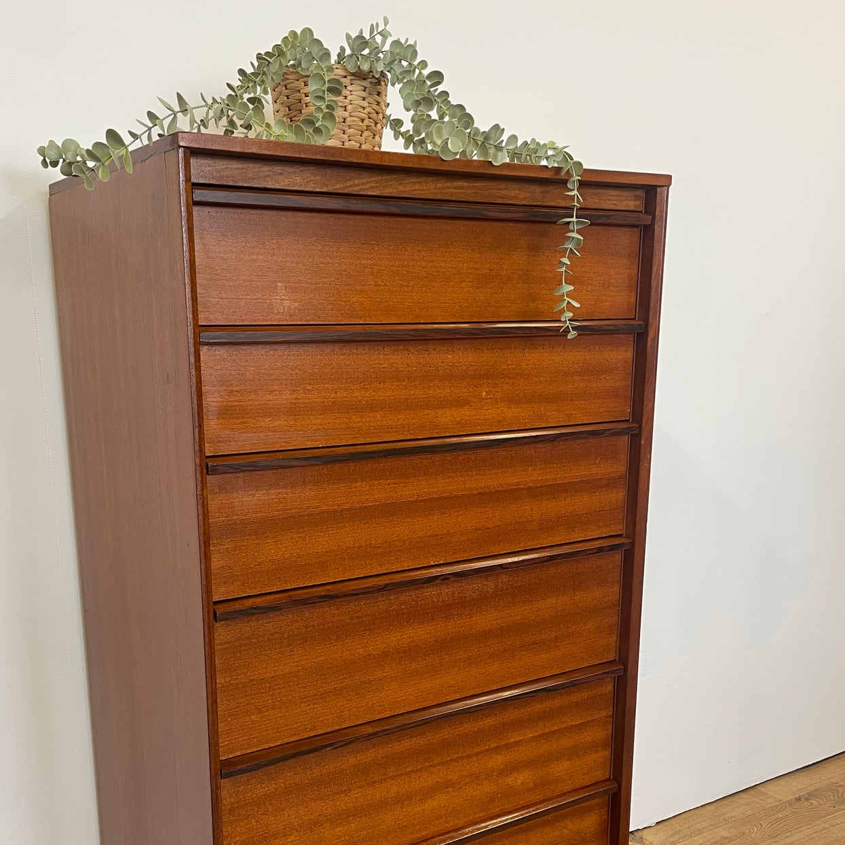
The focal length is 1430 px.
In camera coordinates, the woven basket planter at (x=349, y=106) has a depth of 5.2 feet.
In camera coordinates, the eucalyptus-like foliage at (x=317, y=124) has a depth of 4.9 feet.
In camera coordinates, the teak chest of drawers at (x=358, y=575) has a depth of 5.3 feet.
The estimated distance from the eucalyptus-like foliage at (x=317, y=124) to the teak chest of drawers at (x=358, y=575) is 1.6 feet.
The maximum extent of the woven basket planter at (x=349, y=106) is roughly 0.4 feet.
